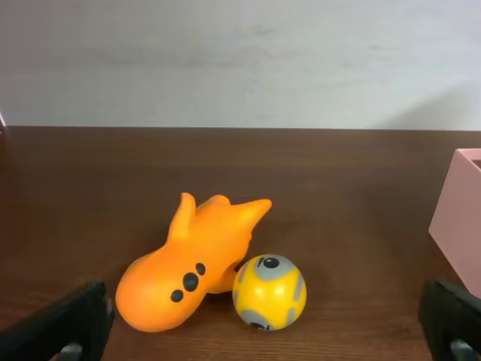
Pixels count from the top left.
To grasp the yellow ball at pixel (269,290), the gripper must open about 5.6 centimetres.
